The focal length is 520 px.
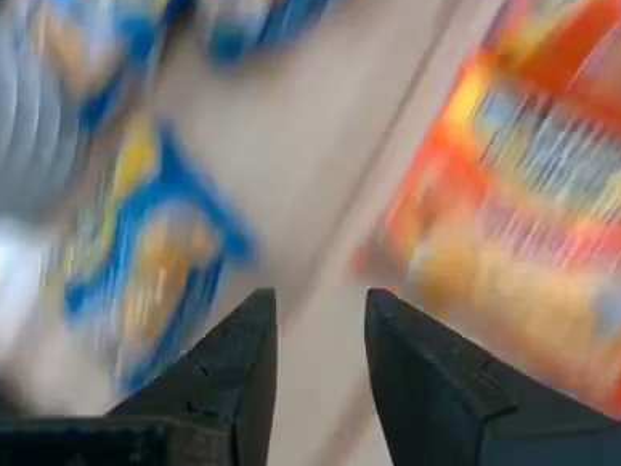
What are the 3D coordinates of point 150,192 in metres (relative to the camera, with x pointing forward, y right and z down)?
(0.302, -0.095, -0.024)

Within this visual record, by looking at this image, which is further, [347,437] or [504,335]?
[347,437]

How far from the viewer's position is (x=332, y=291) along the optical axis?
299 millimetres

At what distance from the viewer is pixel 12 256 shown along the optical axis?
1.191 ft

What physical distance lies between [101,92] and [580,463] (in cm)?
33.5

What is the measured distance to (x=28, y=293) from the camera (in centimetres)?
35.4

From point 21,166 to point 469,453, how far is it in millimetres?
325

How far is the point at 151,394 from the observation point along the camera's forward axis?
0.206 feet

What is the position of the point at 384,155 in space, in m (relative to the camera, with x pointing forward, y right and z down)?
(0.302, 0.042, -0.045)

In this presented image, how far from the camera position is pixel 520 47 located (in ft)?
0.834

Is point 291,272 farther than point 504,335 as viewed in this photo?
Yes

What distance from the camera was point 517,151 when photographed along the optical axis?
25.5cm

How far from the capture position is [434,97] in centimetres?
30.0

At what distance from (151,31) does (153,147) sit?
0.245 ft

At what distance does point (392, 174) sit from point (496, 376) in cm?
23.6

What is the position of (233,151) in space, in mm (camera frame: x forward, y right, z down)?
(328, -50, -52)

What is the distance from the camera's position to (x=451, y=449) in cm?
6.8

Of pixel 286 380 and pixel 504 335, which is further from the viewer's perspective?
pixel 286 380

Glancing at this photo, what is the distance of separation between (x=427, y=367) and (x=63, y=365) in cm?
32.9

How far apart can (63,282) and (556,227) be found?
10.60 inches

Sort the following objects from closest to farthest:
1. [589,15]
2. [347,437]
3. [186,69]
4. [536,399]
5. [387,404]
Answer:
[536,399] → [387,404] → [589,15] → [347,437] → [186,69]

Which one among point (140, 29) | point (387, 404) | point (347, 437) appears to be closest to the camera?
point (387, 404)

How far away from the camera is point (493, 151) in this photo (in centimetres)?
25.7
